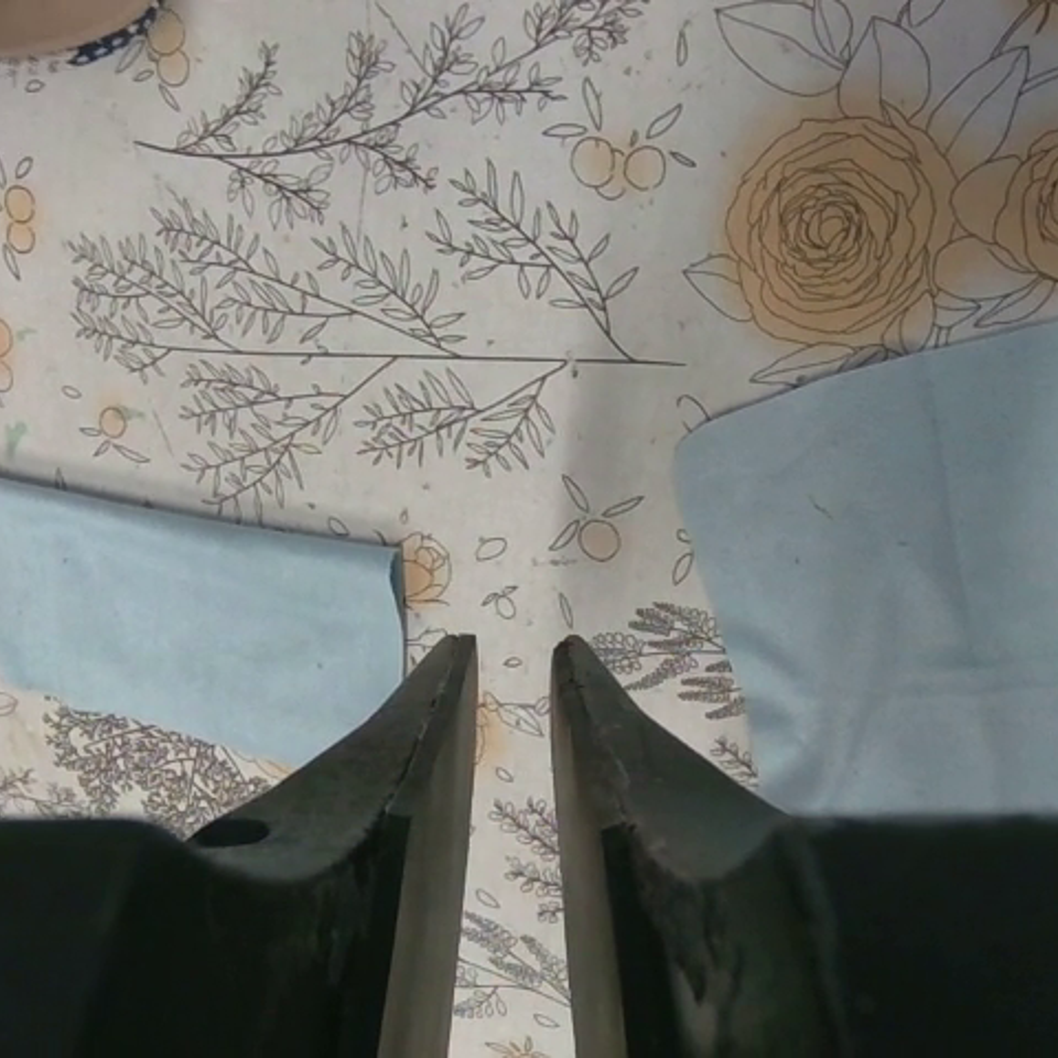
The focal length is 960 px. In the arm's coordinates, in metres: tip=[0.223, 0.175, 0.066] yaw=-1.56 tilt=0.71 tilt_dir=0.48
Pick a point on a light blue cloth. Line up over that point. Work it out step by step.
Light blue cloth: at (212, 629)
Spot straight below the gripper: (619, 554)
Error right in the picture ≈ -0.108 m
Error up in the picture ≈ -0.030 m
Picture right, in the arm's axes = (cos(yaw), sin(yaw)) = (cos(-1.56), sin(-1.56)) = (0.011, -1.000)
Picture up, in the arm's axes = (-sin(yaw), cos(yaw)) = (1.000, 0.011)
Move = error right · picture right + error up · picture up = -0.108 · (0.011, -1.000) + (-0.030) · (1.000, 0.011) = (-0.031, 0.108) m
Target = tip + move = (0.223, 0.175) + (-0.031, 0.108) = (0.192, 0.283) m
Distance to move = √((-0.031)² + 0.108²) = 0.112 m
Already lined up (within 0.02 m)? 0.112 ≥ 0.02, so no
